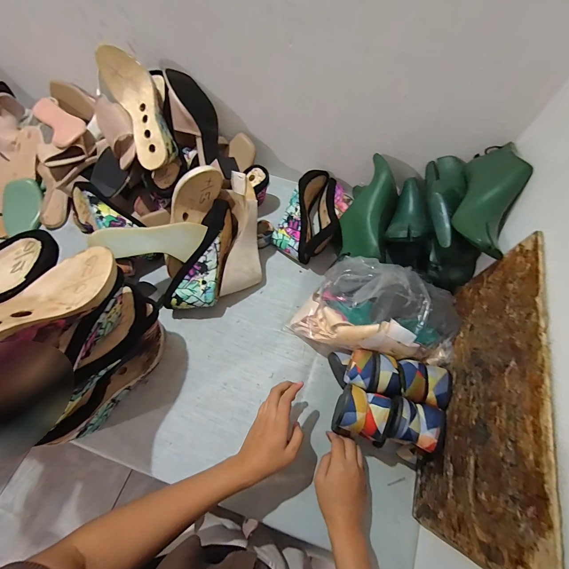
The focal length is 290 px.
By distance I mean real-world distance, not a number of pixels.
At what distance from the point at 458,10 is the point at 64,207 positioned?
2.864ft

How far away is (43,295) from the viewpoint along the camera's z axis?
1.137 ft

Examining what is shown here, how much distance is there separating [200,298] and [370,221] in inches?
13.77

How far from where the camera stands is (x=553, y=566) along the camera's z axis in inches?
9.08

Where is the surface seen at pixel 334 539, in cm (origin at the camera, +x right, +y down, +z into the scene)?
(6.5, 32.7, 37.1)

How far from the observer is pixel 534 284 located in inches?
13.52

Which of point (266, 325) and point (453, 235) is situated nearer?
point (453, 235)

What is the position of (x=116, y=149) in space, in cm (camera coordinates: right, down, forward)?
(-34.2, -27.5, 59.1)

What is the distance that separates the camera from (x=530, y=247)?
37.4cm

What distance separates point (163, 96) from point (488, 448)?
769 mm

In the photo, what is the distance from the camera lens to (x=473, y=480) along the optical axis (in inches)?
13.39

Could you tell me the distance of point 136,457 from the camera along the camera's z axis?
0.466 metres

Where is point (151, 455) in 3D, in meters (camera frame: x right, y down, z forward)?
(-0.216, 0.277, 0.469)

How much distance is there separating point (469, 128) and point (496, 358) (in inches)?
17.24

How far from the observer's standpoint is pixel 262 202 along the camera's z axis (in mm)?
696

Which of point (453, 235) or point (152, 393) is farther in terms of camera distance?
point (152, 393)

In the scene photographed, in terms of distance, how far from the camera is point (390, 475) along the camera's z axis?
0.472 metres

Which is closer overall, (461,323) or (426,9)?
(461,323)

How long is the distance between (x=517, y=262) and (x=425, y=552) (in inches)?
16.69

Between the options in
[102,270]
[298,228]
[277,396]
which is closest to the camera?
[102,270]

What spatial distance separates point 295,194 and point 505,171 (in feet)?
1.217

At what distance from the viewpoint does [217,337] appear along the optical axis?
0.560 metres

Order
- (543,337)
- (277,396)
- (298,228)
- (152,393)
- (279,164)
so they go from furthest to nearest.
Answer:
(279,164), (298,228), (152,393), (277,396), (543,337)
